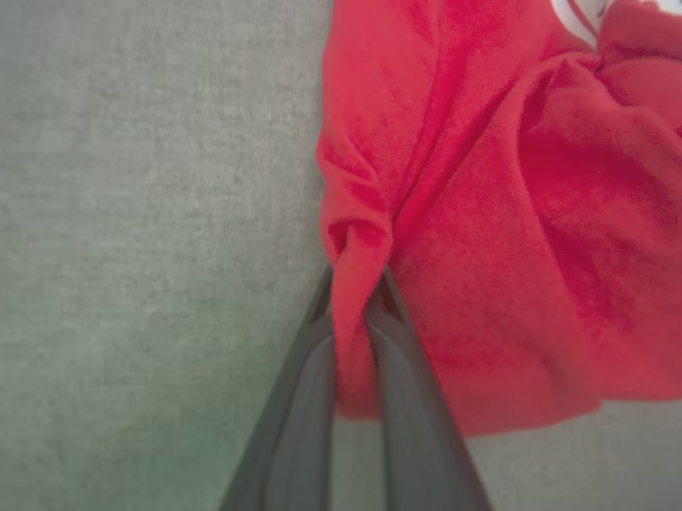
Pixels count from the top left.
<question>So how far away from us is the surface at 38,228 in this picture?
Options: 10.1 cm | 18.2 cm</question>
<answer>10.1 cm</answer>
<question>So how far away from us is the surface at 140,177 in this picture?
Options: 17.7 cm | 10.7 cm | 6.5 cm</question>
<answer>10.7 cm</answer>
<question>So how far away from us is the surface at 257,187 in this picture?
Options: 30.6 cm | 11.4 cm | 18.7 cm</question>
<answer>11.4 cm</answer>
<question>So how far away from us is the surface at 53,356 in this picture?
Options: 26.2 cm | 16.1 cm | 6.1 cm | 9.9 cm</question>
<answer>9.9 cm</answer>
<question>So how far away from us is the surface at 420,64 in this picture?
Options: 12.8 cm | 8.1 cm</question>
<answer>12.8 cm</answer>
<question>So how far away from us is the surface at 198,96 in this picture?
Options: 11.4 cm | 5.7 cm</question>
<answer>11.4 cm</answer>
